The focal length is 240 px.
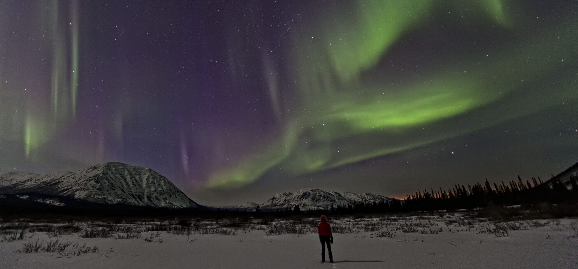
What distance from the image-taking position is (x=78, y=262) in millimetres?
8219

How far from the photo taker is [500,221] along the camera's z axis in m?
20.0

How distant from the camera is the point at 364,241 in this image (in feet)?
46.1

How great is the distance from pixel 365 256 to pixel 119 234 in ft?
55.7

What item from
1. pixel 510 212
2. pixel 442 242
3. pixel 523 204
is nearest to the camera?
pixel 442 242

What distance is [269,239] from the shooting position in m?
16.0

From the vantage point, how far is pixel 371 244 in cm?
1297

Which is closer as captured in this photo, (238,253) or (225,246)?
(238,253)

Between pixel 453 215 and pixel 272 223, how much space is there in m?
36.3

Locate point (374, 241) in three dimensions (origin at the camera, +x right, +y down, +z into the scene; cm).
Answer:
(496, 620, 1391)

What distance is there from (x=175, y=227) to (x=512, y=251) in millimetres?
24228

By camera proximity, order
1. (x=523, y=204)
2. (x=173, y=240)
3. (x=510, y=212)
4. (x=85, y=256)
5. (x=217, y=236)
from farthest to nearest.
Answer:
1. (x=523, y=204)
2. (x=510, y=212)
3. (x=217, y=236)
4. (x=173, y=240)
5. (x=85, y=256)

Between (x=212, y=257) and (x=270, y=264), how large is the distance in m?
2.94

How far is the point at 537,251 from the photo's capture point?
8312 mm

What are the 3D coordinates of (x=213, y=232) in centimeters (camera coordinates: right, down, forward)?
(-661, 853, 2098)

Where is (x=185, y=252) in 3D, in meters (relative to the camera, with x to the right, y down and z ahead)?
(-4.66, 5.29, 10.77)

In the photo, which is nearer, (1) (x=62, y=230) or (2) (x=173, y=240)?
(2) (x=173, y=240)

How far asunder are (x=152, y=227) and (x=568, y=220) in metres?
33.3

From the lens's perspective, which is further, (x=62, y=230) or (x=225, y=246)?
(x=62, y=230)

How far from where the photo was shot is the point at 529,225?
49.2ft

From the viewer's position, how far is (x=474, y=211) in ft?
212

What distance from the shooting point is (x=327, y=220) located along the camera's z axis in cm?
876

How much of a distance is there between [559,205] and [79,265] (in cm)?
3230
